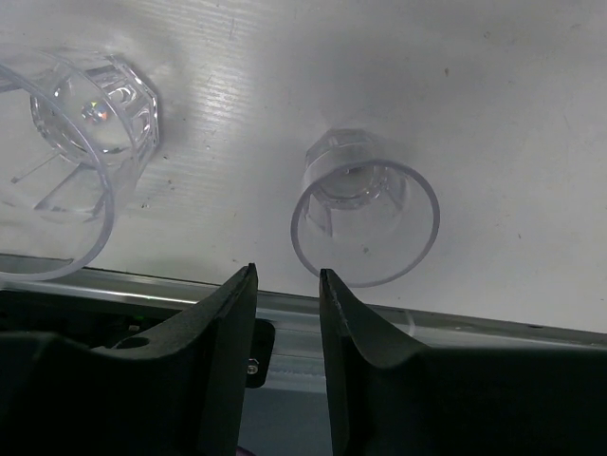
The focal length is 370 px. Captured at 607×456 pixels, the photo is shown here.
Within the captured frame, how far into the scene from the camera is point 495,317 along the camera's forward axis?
11.44 inches

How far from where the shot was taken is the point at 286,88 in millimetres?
196

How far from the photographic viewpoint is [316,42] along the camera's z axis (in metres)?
0.184

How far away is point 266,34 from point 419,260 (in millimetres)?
172

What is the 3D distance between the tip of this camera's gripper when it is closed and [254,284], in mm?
14

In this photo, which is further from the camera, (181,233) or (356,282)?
(356,282)

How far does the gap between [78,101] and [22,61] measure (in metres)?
0.029

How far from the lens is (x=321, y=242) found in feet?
0.815

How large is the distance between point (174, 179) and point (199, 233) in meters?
0.039

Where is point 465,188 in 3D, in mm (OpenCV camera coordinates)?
(101, -26, 230)

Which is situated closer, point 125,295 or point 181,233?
point 181,233

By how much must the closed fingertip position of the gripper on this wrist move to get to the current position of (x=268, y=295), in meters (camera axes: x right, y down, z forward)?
(-0.018, 0.030, 0.123)

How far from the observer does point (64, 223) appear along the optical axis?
23.5cm

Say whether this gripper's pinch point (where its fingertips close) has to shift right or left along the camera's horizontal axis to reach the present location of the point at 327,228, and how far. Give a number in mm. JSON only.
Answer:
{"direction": "right", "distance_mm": 23}

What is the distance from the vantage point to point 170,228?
9.42 inches

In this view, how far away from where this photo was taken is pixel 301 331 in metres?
0.288

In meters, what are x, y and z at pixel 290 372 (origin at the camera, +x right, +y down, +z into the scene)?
(-0.010, 0.120, 0.312)

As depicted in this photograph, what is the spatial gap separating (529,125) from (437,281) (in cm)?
11.8

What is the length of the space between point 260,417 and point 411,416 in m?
0.332

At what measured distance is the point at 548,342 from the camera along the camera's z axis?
0.989 ft

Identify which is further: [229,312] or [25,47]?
[25,47]

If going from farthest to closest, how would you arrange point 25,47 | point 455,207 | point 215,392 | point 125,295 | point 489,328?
point 489,328
point 125,295
point 455,207
point 25,47
point 215,392

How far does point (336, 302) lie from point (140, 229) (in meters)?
0.178

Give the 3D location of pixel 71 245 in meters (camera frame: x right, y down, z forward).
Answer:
(-0.153, 0.010, 0.243)

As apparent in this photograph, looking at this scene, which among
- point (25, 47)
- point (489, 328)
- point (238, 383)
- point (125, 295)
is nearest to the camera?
point (238, 383)

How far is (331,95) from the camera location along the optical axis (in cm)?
19.8

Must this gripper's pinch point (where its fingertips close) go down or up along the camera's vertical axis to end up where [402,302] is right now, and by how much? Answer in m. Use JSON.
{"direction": "down", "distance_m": 0.036}
